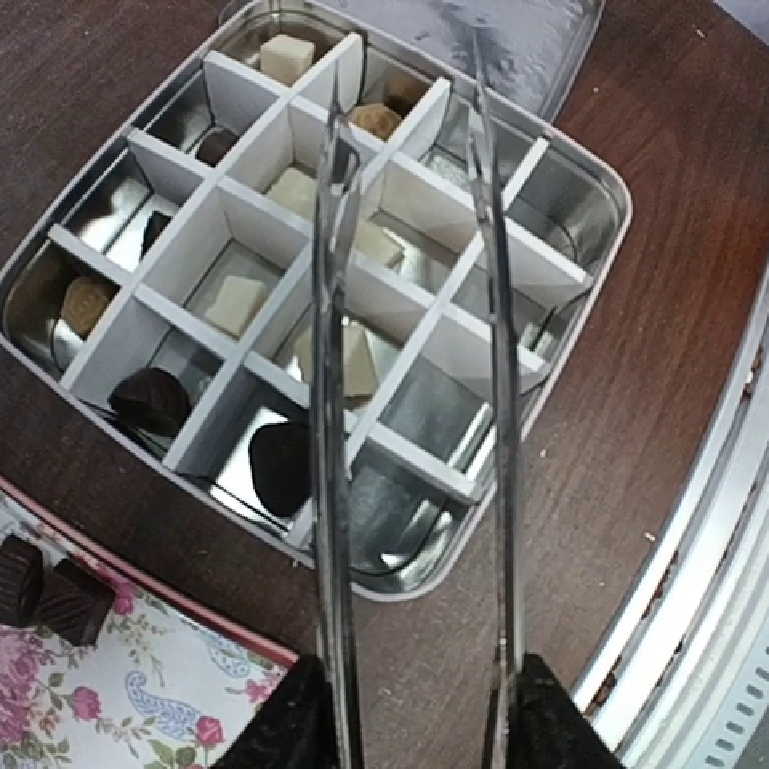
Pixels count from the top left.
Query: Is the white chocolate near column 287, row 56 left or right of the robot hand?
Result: left
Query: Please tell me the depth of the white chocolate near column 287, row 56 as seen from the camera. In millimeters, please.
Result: 197
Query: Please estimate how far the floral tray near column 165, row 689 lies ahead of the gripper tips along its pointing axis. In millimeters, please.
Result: 51
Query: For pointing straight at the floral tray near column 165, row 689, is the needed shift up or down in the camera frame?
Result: down
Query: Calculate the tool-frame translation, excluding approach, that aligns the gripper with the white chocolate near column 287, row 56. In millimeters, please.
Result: 57 left and 140 up
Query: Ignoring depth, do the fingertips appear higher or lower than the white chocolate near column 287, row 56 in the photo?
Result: lower
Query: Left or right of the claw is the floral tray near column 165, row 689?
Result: left
